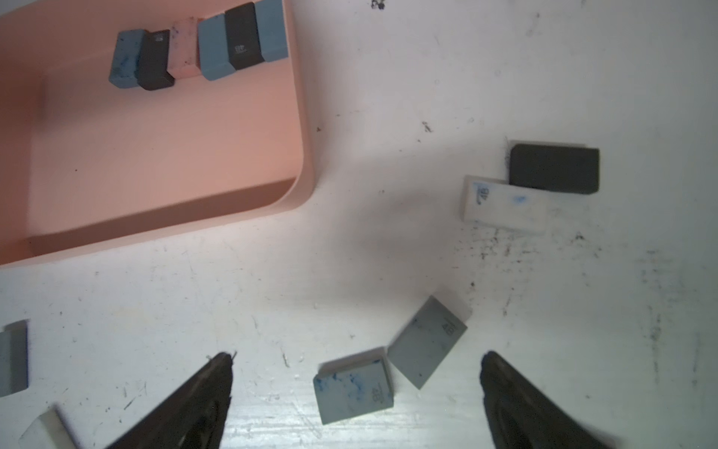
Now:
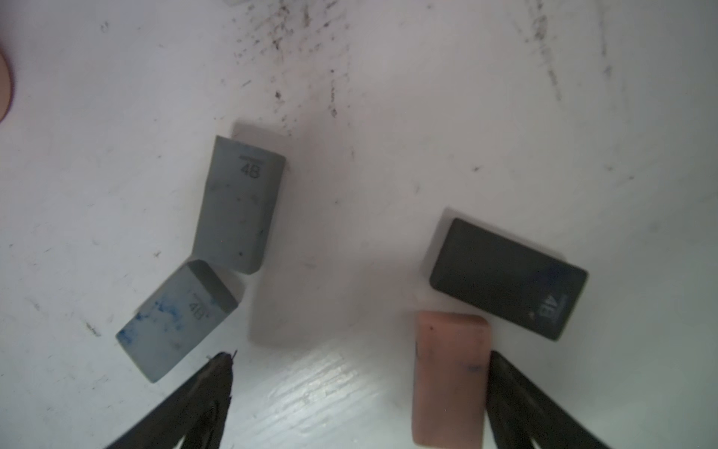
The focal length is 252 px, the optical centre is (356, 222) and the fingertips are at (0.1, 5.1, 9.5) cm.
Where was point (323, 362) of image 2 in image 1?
out of view
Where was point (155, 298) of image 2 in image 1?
[350, 370]
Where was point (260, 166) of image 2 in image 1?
[454, 330]
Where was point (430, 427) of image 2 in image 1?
out of view
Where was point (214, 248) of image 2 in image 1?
[403, 362]
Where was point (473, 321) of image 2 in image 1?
out of view
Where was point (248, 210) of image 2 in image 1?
[436, 351]
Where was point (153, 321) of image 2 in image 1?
[343, 385]
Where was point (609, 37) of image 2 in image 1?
[700, 363]
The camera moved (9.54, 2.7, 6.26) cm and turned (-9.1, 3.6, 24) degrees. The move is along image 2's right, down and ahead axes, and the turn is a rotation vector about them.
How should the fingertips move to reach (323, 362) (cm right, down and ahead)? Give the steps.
In image 1: out of view, so can't triangulate
Depth by eye ≈ 10.4 cm
Right of the camera ≈ -1.3 cm
Down from the camera ≈ 5.4 cm
Offset = (right, down, depth) − fingertips = (-1.3, 5.4, 10.4) − (0.1, 5.1, 9.5) = (-1.4, 0.3, 0.9) cm
If I closed now, would that point be between the fingertips? maybe
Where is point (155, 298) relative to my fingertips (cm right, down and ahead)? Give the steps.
In image 1: (350, 370)
Lens distortion: small
Without the rotation = (350, 370) rotated by (9.1, -3.6, -24) degrees = (384, 315)
Shift in x = 384 − 155 = 229 px
Pixels from centre = 384 − 356 = 28 px
Depth = (focal length × move right − pixels from centre × move ahead) / shift = (252 × 9.54 − 28 × 6.26) / 229 = (2404.08 − 175.28) / 229 = 2228.8 / 229 = 9.7 cm
Right of the camera ≈ -7.8 cm
Down from the camera ≈ 2.7 cm
Offset = (right, down, depth) − fingertips = (-7.8, 2.7, 9.7) − (0.1, 5.1, 9.5) = (-7.9, -2.4, 0.2) cm
If I closed now, would that point be between the fingertips? no
